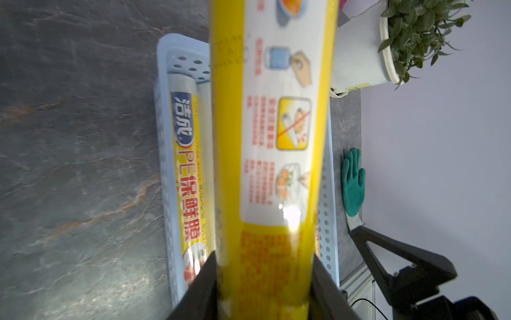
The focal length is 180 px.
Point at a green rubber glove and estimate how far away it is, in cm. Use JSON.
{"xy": [354, 175], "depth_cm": 49.9}
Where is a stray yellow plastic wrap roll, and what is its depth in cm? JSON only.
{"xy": [272, 38], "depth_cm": 4.9}
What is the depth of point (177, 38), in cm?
15.3
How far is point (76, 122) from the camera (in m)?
0.172
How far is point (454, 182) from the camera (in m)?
0.468
